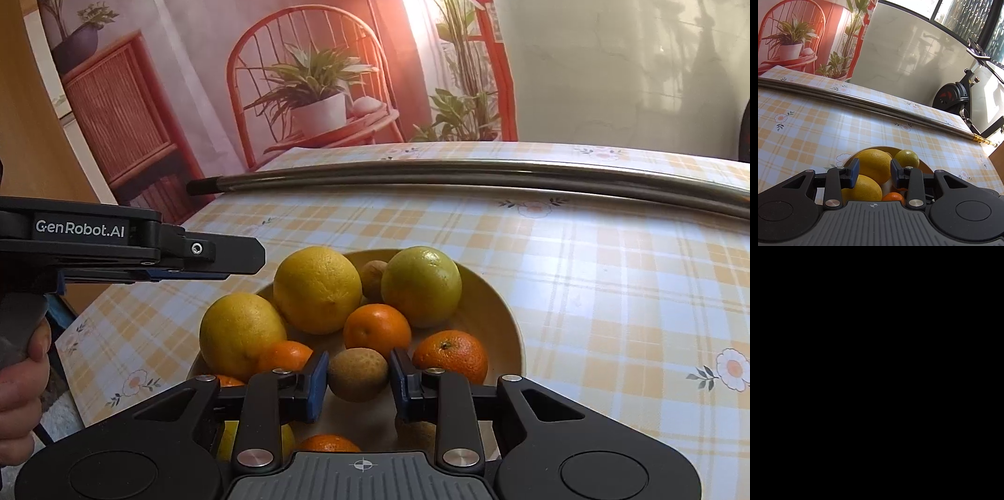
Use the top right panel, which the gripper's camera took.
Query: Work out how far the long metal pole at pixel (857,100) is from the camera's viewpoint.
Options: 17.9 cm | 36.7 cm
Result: 36.7 cm
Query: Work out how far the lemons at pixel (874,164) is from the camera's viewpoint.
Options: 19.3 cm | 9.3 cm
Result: 19.3 cm
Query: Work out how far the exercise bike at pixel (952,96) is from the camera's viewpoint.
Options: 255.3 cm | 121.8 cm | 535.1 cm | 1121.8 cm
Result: 121.8 cm
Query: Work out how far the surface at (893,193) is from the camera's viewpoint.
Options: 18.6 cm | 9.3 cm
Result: 18.6 cm
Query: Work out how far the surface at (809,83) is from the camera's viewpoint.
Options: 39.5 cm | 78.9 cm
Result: 39.5 cm
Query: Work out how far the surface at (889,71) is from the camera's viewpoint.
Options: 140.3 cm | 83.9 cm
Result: 140.3 cm
